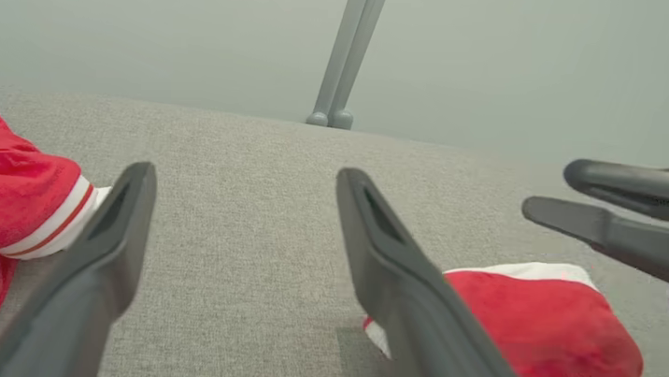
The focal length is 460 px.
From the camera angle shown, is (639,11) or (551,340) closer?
(551,340)

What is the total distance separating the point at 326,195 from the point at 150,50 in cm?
46.1

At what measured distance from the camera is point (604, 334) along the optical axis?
26.3cm

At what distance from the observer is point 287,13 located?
0.696 m

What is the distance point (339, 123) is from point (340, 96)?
0.054 m

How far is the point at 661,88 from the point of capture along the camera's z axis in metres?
1.003

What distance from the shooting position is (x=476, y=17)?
806mm

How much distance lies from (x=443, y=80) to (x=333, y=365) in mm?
703

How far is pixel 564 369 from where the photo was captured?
24.5 cm

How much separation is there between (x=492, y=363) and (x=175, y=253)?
0.229 metres

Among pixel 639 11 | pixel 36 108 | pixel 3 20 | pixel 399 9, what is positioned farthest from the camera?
pixel 639 11

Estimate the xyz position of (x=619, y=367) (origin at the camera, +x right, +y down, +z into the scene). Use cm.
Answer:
(13.4, 8.5, 25.2)

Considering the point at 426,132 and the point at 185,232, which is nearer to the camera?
the point at 185,232

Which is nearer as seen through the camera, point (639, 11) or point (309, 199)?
point (309, 199)

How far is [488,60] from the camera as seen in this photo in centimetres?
86.1

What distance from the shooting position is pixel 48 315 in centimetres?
6.1

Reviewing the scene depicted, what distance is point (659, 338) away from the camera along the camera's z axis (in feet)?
1.194

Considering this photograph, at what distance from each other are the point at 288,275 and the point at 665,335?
27.3cm

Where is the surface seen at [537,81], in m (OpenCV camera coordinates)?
(0.365, -0.198, 0.916)

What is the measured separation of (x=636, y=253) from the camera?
0.188 metres

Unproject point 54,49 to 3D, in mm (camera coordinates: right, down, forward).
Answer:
(-426, -215, 616)

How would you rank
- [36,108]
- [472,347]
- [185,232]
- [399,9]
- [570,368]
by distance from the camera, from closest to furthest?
[472,347] < [570,368] < [185,232] < [36,108] < [399,9]

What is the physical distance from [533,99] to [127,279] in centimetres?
97.0
